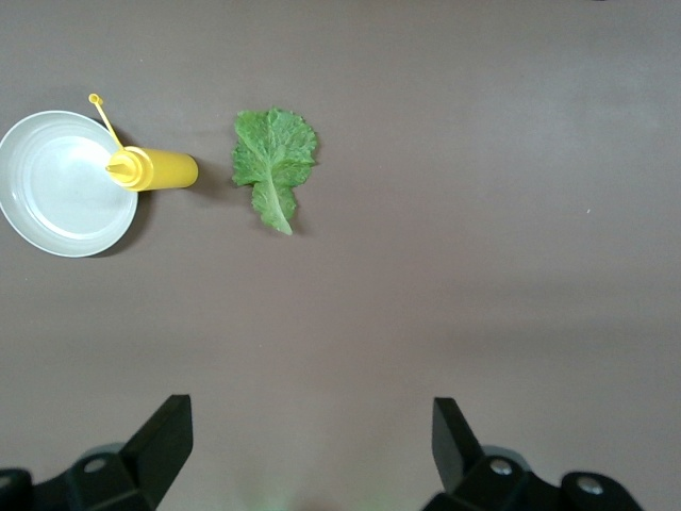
Operator: Moving the center of a region of interest from the yellow squeeze bottle at (140, 169) over to the green lettuce leaf, is the horizontal move to the left or right?
Robot: Right.
Operator: If the green lettuce leaf and the yellow squeeze bottle at (140, 169) are sorted by x with reverse=False, which ends up last, the yellow squeeze bottle at (140, 169) or the green lettuce leaf?
Robot: The green lettuce leaf.
